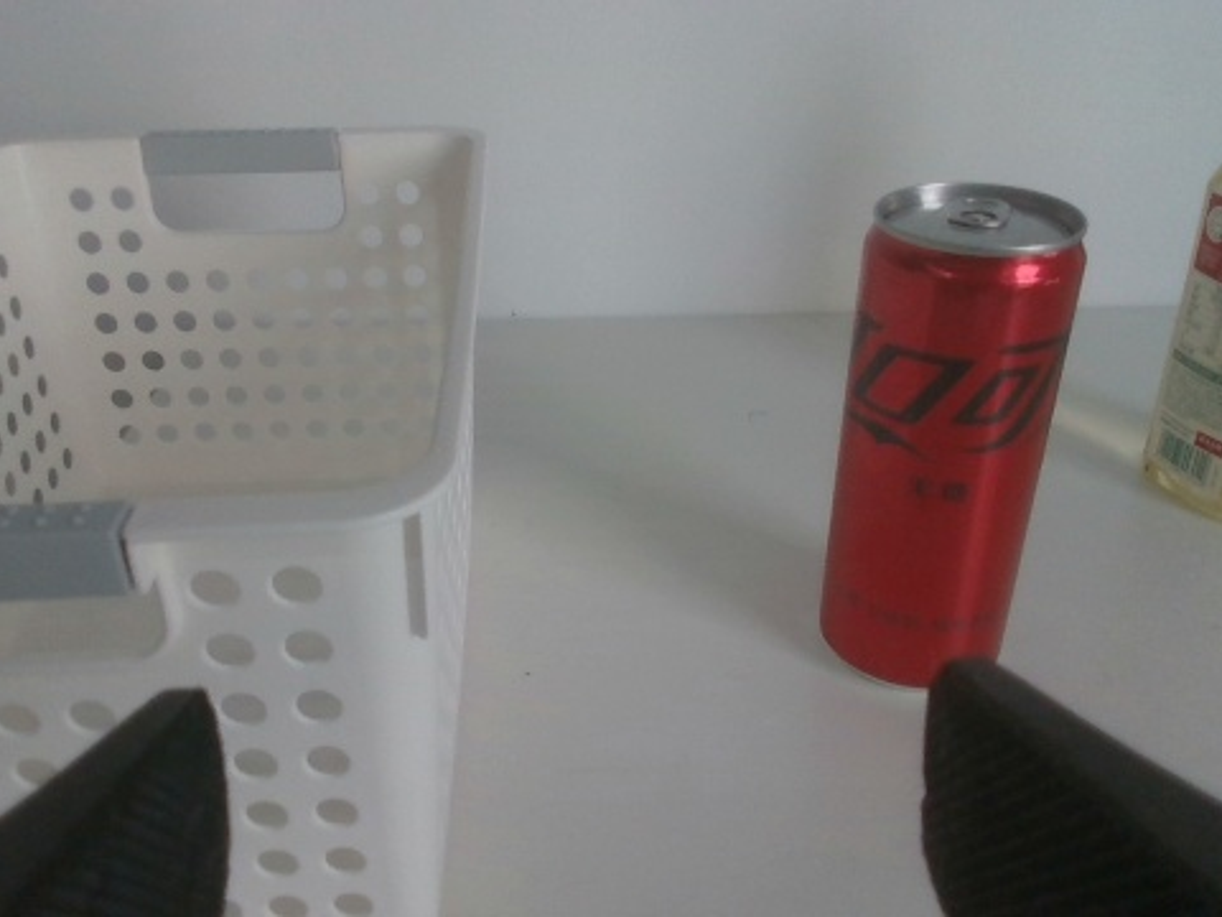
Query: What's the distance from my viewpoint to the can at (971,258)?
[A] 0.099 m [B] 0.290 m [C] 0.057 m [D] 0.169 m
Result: B
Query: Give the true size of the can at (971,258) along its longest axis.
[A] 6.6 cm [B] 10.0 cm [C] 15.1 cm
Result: C
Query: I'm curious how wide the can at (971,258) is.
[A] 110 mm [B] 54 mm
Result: B
